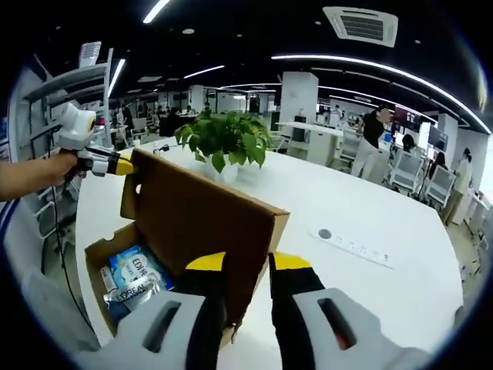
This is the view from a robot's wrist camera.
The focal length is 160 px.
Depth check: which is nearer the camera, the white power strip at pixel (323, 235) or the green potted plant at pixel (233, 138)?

white power strip

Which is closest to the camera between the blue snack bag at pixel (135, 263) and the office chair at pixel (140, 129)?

blue snack bag

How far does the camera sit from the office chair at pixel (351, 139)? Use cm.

237.8

